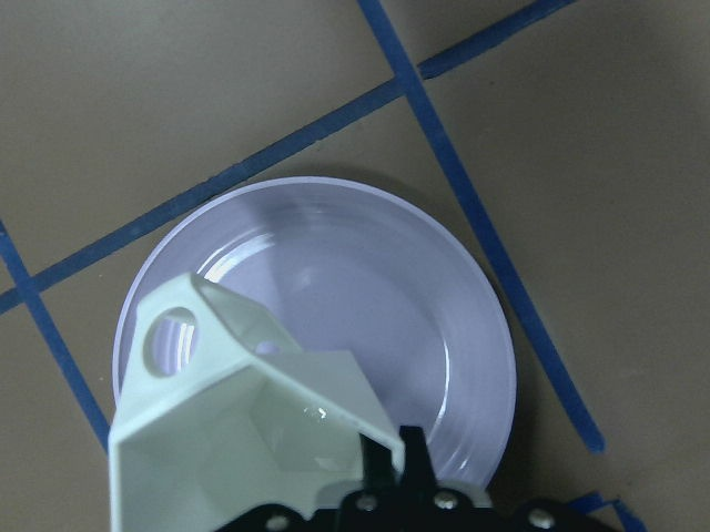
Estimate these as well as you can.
Now determine: the spot at pixel (217, 472) or the spot at pixel (365, 326), which is farther from the camera? -> the spot at pixel (365, 326)
which is deeper the spot at pixel (127, 480) or the spot at pixel (686, 293) -> the spot at pixel (686, 293)
What is the distance between the camera and the spot at pixel (33, 259)? -> Approximately 28.5 cm.
Give me the depth of the spot at pixel (437, 287). -> The depth is 26.0 cm.
How far apart, point to point, are the spot at pixel (3, 394) and the spot at pixel (217, 472)? -> ~19.6 cm
What is the depth value of the spot at pixel (3, 394)? -> The spot at pixel (3, 394) sits about 29.4 cm away.
